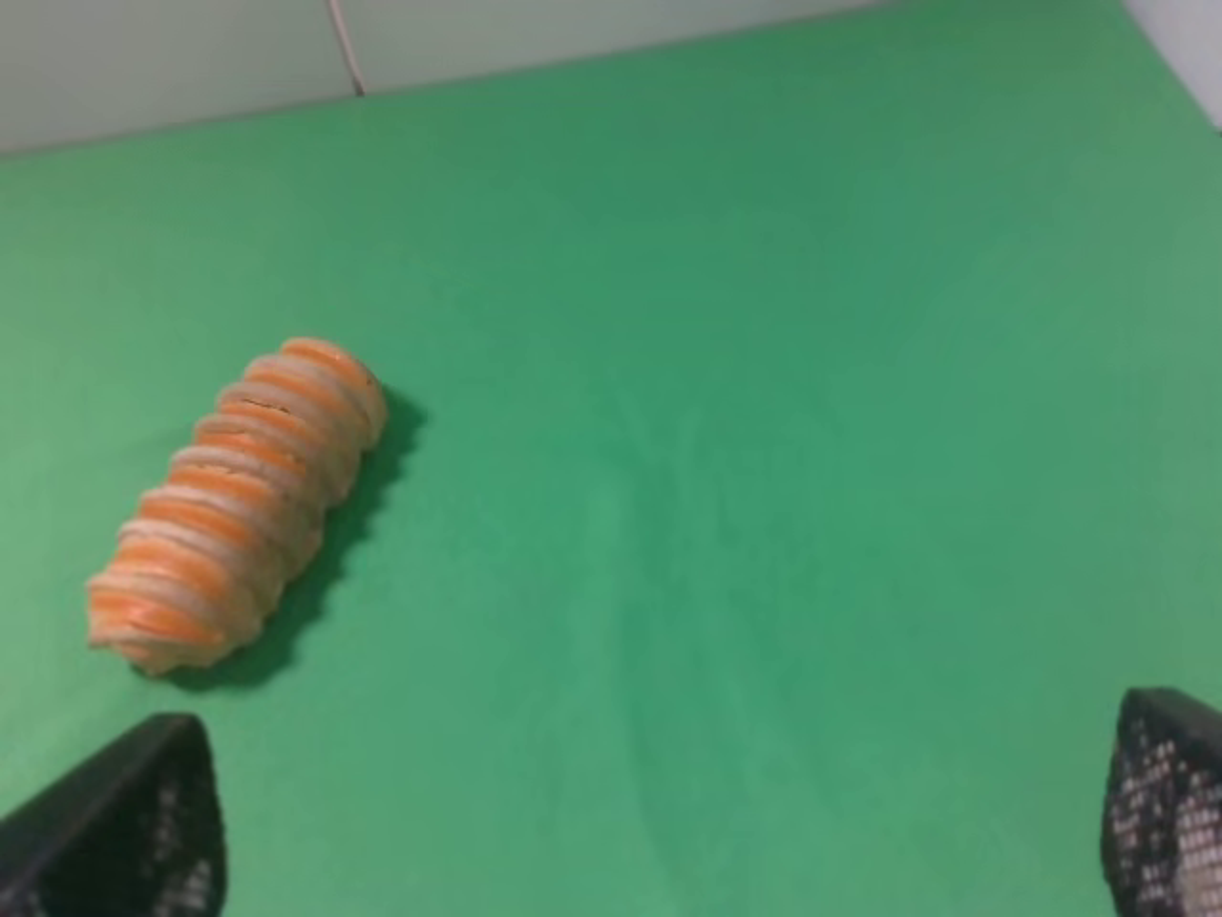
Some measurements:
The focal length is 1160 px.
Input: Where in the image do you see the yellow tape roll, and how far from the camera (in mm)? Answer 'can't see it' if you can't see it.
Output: can't see it
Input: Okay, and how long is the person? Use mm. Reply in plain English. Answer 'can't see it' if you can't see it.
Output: can't see it
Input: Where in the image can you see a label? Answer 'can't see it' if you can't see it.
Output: can't see it
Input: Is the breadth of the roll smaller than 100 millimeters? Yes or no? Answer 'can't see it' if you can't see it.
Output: yes
